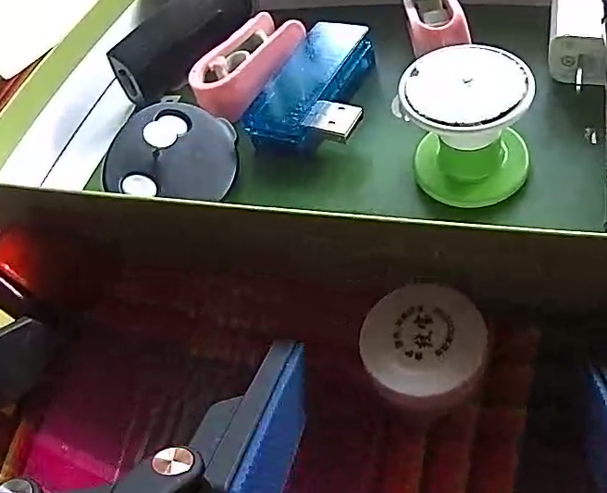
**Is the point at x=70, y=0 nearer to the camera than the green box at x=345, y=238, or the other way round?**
The green box at x=345, y=238.

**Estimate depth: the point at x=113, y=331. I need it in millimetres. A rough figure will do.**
Approx. 165 mm.

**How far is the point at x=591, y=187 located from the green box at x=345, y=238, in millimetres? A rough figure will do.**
Approx. 75 mm.

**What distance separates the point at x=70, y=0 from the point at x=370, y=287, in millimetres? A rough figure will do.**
Approx. 275 mm.

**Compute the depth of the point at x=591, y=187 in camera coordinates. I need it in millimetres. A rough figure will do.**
Approx. 142 mm.

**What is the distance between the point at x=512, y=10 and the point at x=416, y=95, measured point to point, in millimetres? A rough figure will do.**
Approx. 96 mm.

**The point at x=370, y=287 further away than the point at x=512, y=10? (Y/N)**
N.

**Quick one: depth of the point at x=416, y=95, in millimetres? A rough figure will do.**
Approx. 135 mm.

